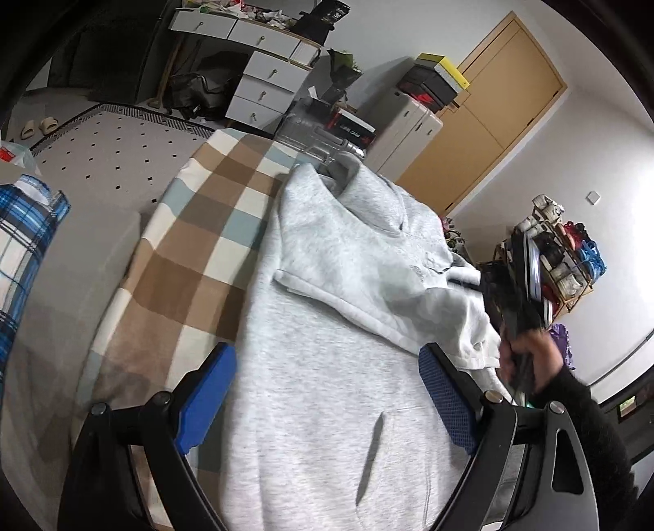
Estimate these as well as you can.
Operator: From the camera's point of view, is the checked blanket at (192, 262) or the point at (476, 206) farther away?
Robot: point at (476, 206)
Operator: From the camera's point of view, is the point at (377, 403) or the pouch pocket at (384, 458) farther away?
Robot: point at (377, 403)
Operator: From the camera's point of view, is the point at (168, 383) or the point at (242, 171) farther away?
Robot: point at (242, 171)
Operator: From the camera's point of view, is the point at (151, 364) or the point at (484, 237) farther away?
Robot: point at (484, 237)
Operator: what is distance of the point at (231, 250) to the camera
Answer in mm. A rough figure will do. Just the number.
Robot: 288
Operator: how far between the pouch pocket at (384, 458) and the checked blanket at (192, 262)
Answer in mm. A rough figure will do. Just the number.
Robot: 299
